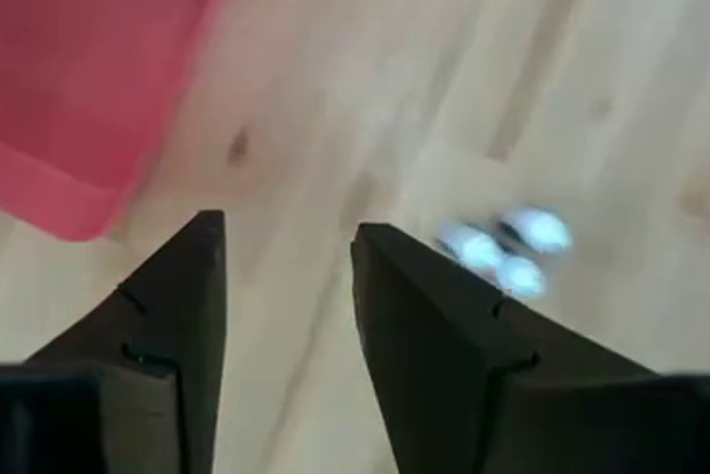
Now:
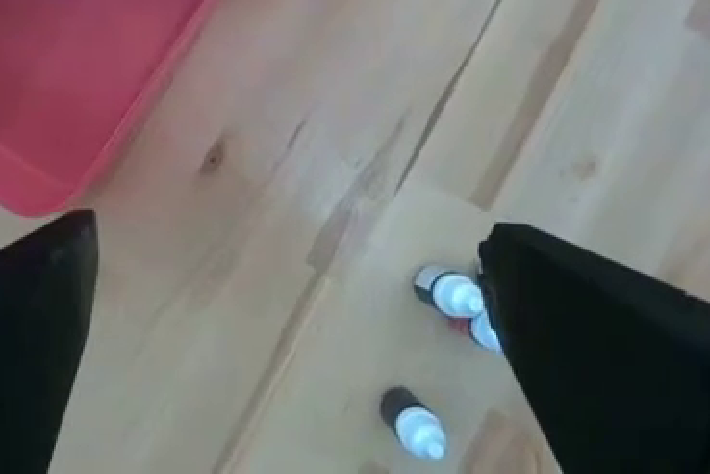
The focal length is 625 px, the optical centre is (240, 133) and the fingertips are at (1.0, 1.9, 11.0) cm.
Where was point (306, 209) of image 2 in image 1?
[332, 180]
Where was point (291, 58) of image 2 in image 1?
[298, 42]
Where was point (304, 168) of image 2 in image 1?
[324, 143]
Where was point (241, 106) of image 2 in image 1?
[257, 94]
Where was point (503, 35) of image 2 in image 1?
out of view
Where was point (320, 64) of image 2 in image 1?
[326, 43]
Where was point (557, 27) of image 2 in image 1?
out of view
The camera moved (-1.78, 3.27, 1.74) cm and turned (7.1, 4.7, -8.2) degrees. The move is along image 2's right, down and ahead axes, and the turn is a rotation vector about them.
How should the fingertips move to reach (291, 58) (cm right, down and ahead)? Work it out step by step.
Same point in image 1: (298, 42)
Lens distortion: small
With the camera's turn undone = (298, 42) rotated by (-7.1, -4.7, 8.2) degrees = (253, 126)
Shift in y = 126 - 58 = 68 px
Pixels from centre = 126 - 133 = -7 px
Depth = (focal length * move down - pixels from centre * move ahead) / shift = (625 * 3.27 - (-7) * 1.74) / 68 = (2043.75 - (-12.18)) / 68 = 2055.93 / 68 = 30.2 cm
Right of the camera = (x - centre x) * depth / focal length = (291 - 240) * 30.2 / 625 = 2.5 cm
Down from the camera = (y - centre y) * depth / focal length = (58 - 133) * 30.2 / 625 = -3.6 cm
Offset = (right, down, depth) - fingertips = (2.5, -3.6, 30.2) - (1.0, 1.9, 11.0) = (1.5, -5.5, 19.2) cm
If I closed now, would that point be between the fingertips? no
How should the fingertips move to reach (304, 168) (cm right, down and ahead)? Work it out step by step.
Same point in image 1: (324, 143)
Lens distortion: small
With the camera's turn undone = (324, 143) rotated by (-7.1, -4.7, 8.2) degrees = (265, 229)
Shift in y = 229 - 168 = 61 px
Pixels from centre = 229 - 133 = 96 px
Depth = (focal length * move down - pixels from centre * move ahead) / shift = (625 * 3.27 - 96 * 1.74) / 61 = (2043.75 - 167.04) / 61 = 1876.71 / 61 = 30.8 cm
Right of the camera = (x - centre x) * depth / focal length = (304 - 240) * 30.8 / 625 = 3.2 cm
Down from the camera = (y - centre y) * depth / focal length = (168 - 133) * 30.8 / 625 = 1.7 cm
Offset = (right, down, depth) - fingertips = (3.2, 1.7, 30.8) - (1.0, 1.9, 11.0) = (2.2, -0.2, 19.8) cm
If I closed now, would that point be between the fingertips? no
